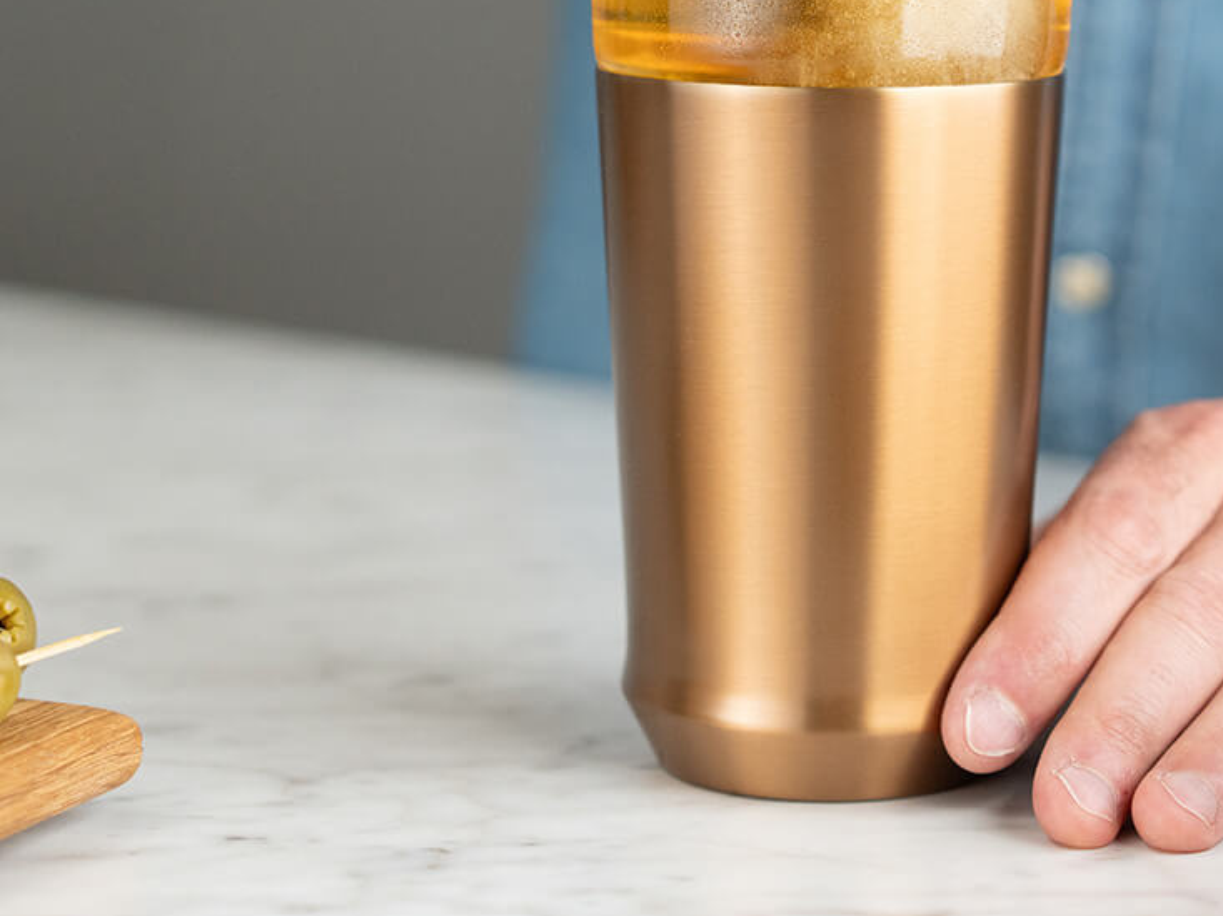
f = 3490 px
Measure how far the pint glass at (821, 254) and the cocktail toothpick at (64, 646) are from each other. Measure in mm. No need to be exact.
154 millimeters
